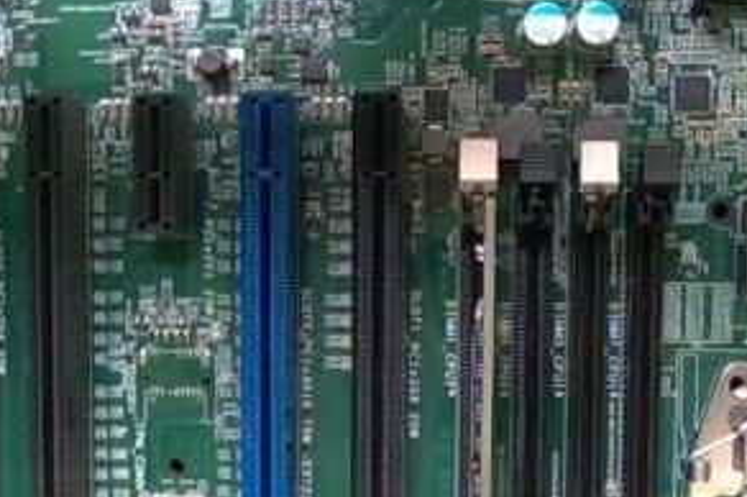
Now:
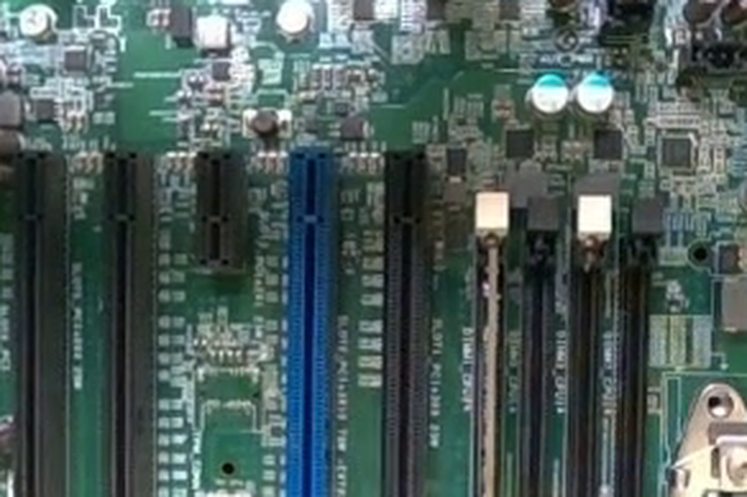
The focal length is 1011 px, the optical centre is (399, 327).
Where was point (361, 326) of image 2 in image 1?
[328, 299]
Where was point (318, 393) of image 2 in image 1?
[278, 377]
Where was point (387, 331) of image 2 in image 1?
[358, 305]
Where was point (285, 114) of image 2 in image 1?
[236, 52]
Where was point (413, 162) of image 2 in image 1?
[385, 106]
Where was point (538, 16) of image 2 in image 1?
out of view
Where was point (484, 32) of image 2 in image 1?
out of view
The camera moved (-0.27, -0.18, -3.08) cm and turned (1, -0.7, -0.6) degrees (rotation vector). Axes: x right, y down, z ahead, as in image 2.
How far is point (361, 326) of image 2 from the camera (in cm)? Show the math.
Match in image 1: (328, 299)
Lens distortion: small
Corrected for the turn = (328, 299) rotated by (-1, 0.7, 0.6) degrees = (341, 316)
Parallax in x = 341 - 361 = -20 px
Pixels from centre = 341 - 399 = -58 px
Depth = (focal length * move right - pixels from centre * move ahead) / parallax = (1011 * (-0.27) - (-58) * (-3.08)) / (-20) = (-272.97 - 178.64) / (-20) = -451.61 / (-20) = 22.6 cm
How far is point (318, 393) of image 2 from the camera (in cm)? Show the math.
Match in image 1: (278, 377)
Lens distortion: small
Corrected for the turn = (278, 377) rotated by (-1, 0.7, 0.6) degrees = (290, 393)
Parallax in x = 290 - 318 = -28 px
Pixels from centre = 290 - 399 = -109 px
Depth = (focal length * move right - pixels from centre * move ahead) / parallax = (1011 * (-0.27) - (-109) * (-3.08)) / (-28) = (-272.97 - 335.72) / (-28) = -608.69 / (-28) = 21.7 cm
